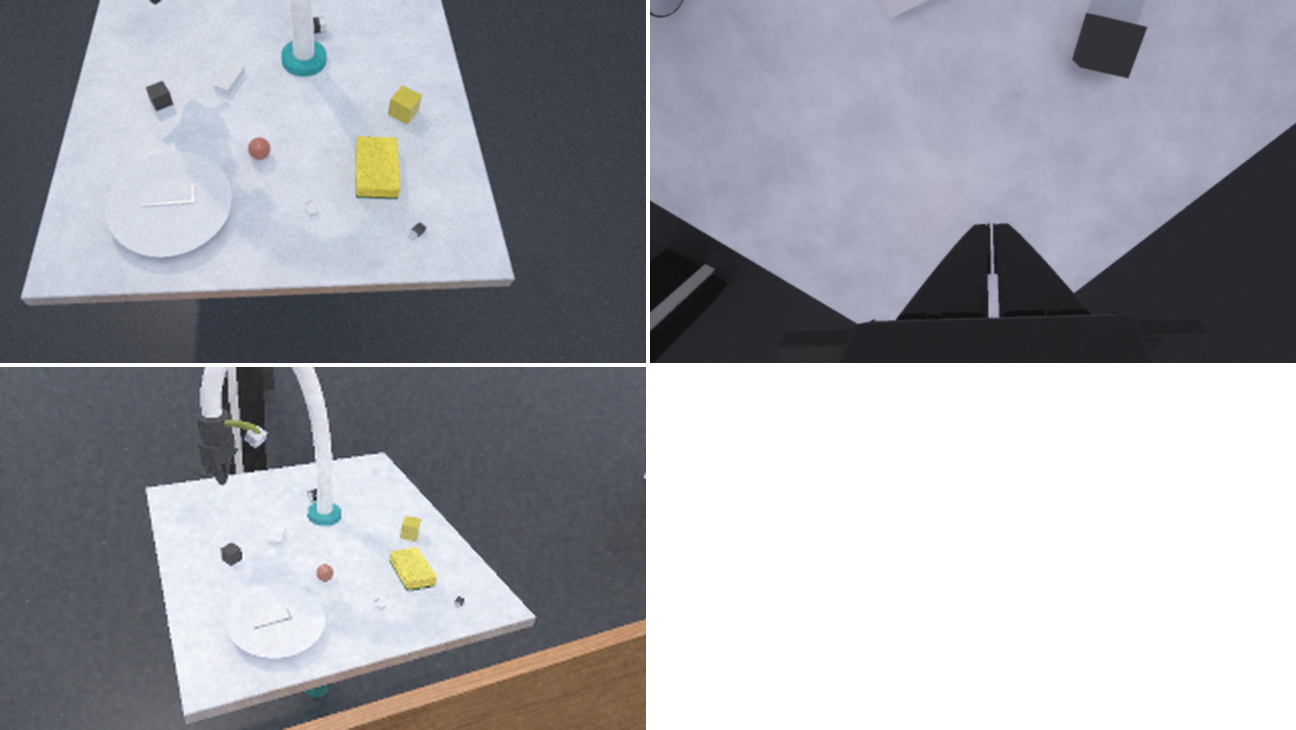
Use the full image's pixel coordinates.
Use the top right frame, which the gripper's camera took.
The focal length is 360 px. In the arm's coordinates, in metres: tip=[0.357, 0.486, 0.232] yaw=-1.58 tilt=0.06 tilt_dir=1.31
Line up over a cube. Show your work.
Cube: pixel (1108, 45)
Spot straight below the gripper: (999, 127)
Offset right in the picture ≈ 0.073 m
Offset up in the picture ≈ 0.068 m
Picture right, in the arm's axes = (cos(yaw), sin(yaw)) = (cos(-1.58), sin(-1.58)) = (-0.009, -1.000)
Picture up, in the arm's axes = (-sin(yaw), cos(yaw)) = (1.000, -0.009)
Move = offset right · picture right + offset up · picture up = 0.073 · (-0.009, -1.000) + 0.068 · (1.000, -0.009) = (0.067, -0.074) m
Target = tip + move = (0.357, 0.486) + (0.067, -0.074) = (0.424, 0.412) m
Length of the move = √(0.067² + (-0.074)²) = 0.100 m
Lined up already (within 0.02 m)? 0.100 ≥ 0.02, so no
